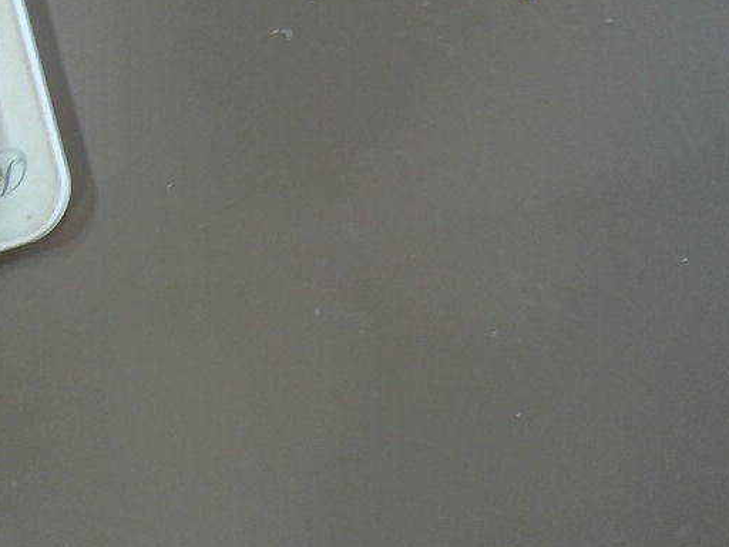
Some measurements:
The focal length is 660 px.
The point at (37, 154) lies at roughly 38.6 cm from the camera.
From where the picture was taken, the point at (61, 10) is about 39.2 cm away.
The camera is separated from the point at (352, 275) by 36.8 cm.
From where the picture was taken, the point at (467, 180) is about 36.4 cm away.
The point at (275, 144) is at a depth of 37.6 cm.
Measured point to point, the point at (352, 275) and the point at (514, 124) are 12.1 cm apart.
